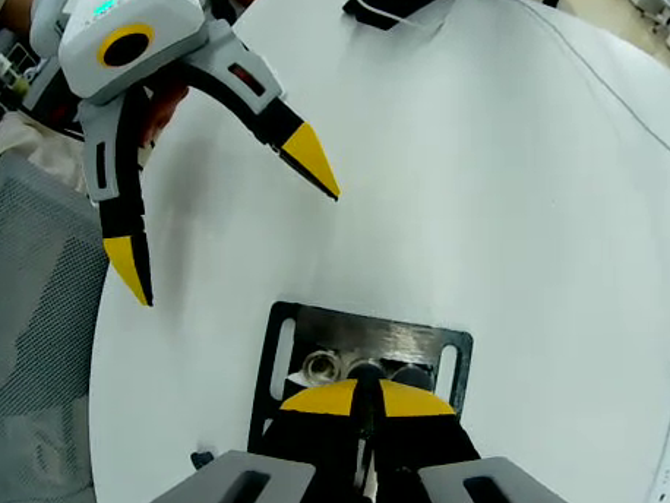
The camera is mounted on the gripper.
(1) Camera-to-point at (492, 120) range? (in cm) Roughly is fine.
Solution: 24
(2) For this photo, is the point at (283, 40) or the point at (223, 294) closer to the camera?
Solution: point at (223, 294)
(3) Please estimate how far the point at (492, 120) lies from the point at (296, 218). (in cm) Roughly is fine.
Solution: 19
(4) camera to the point at (392, 101) distance pls
(in cm) Roughly is fine.
Solution: 25
(5) camera to the point at (556, 187) distance pls
(in cm) Roughly is fine.
Solution: 21
(6) Measure how far the point at (245, 182) and the point at (283, 40) are from each other. (in cm) Roughly is fine.
Solution: 20
(7) The point at (296, 218) — depth? (in cm) Roughly is fine.
Solution: 23
